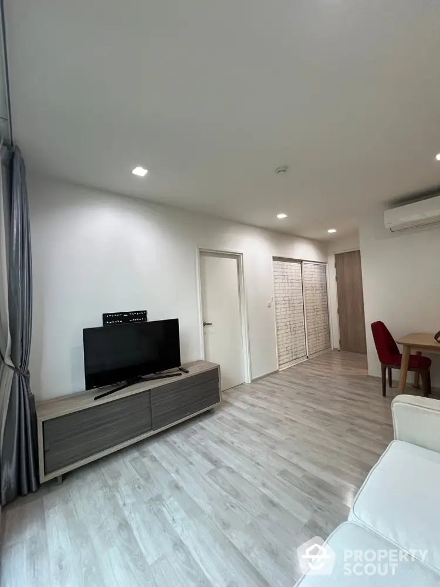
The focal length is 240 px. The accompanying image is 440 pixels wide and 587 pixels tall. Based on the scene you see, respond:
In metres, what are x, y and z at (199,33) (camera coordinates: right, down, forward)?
(-0.10, -1.22, 1.11)

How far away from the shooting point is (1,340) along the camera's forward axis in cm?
174

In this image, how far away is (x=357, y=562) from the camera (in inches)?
31.5

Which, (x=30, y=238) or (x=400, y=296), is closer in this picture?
(x=30, y=238)

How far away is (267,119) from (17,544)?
3143 millimetres

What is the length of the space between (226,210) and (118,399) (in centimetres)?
265

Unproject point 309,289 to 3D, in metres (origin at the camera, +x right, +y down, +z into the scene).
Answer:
(2.02, -0.09, 5.35)

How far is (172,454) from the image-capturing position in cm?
218

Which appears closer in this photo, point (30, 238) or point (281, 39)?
point (281, 39)

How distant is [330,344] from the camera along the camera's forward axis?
230 inches

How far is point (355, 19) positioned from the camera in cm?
109

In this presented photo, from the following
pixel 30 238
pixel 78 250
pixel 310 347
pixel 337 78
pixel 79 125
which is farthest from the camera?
pixel 310 347

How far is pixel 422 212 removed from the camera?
303cm

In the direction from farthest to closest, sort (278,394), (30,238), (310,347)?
(310,347) → (278,394) → (30,238)

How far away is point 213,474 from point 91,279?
211cm

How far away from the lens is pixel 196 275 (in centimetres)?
331

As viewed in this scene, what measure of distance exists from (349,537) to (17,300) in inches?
94.7

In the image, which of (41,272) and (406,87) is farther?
(41,272)

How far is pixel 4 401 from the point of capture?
1.72m

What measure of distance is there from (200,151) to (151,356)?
2.05m

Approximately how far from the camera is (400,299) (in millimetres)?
3529

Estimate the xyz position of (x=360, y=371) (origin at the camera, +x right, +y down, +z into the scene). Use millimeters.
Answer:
(2467, 1365, 4148)

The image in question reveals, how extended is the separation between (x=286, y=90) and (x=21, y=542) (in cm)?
317
